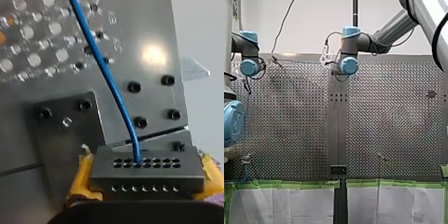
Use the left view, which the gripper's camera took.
Input: Determine the distance from pixel (157, 18) to pixel (133, 41). (Unit: inches)
Output: roughly 1.1 inches
Input: Determine the distance from pixel (168, 126) to pixel (86, 10). (Unit: inches)
Output: roughly 4.4 inches
Input: Determine the distance from pixel (18, 67) to pixel (43, 105). (Unit: inches)
Output: roughly 1.3 inches
Input: Where along the depth axis is pixel (86, 10), counting from the camera in inches?
Output: roughly 9.5 inches
Input: What's the distance from my viewpoint to pixel (157, 18) in inches?
Output: roughly 9.9 inches
Input: What's the camera depth reading for pixel (168, 126) in inches?
Output: roughly 10.5 inches
Input: If I'm looking through this camera, how far away is pixel (160, 121) in inches?
Output: roughly 10.5 inches
Input: Find the depth of pixel (18, 67). (Unit: inches)
Output: roughly 9.5 inches
